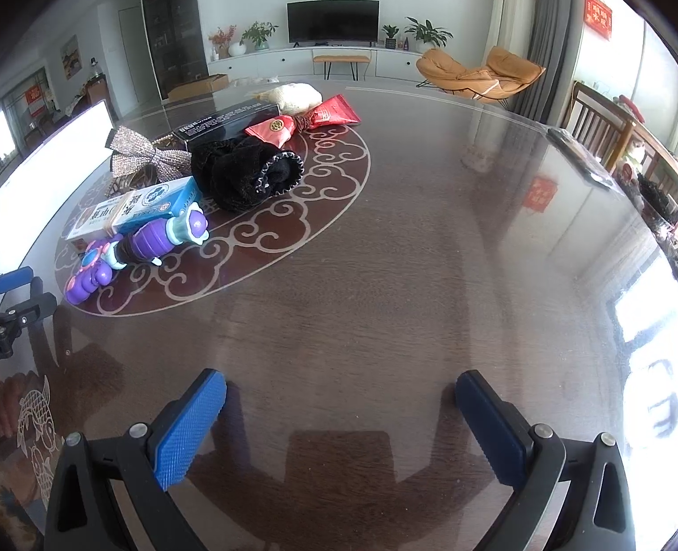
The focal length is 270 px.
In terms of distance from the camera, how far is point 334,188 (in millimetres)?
196

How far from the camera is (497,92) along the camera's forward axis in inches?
49.99

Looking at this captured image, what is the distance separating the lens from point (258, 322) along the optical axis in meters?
0.130

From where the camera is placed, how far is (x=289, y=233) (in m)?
0.167

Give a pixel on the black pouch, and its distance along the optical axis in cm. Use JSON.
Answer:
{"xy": [246, 175], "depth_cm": 14.4}

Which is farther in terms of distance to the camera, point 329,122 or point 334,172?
point 329,122

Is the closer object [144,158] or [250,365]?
[250,365]

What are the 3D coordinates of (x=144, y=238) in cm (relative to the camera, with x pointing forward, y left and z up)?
(12.9, 11.3, 2.4)

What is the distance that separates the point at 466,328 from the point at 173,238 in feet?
0.546

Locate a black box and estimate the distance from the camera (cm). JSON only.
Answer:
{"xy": [228, 122], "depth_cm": 21.7}

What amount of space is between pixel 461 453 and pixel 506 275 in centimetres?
10.9

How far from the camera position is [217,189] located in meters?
0.156

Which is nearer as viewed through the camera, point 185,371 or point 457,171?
point 185,371

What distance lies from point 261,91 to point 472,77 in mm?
1537

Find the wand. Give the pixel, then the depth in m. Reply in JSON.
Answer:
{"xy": [148, 246], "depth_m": 0.130}

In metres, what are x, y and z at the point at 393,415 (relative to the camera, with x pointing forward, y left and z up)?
(0.103, -0.023, -0.059)

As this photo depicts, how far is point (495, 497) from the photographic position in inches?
2.93

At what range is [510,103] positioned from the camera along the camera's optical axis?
1784mm

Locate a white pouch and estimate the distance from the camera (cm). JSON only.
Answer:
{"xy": [297, 97], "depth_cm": 25.4}

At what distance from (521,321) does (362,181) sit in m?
0.150

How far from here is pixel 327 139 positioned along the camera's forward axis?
0.821 feet
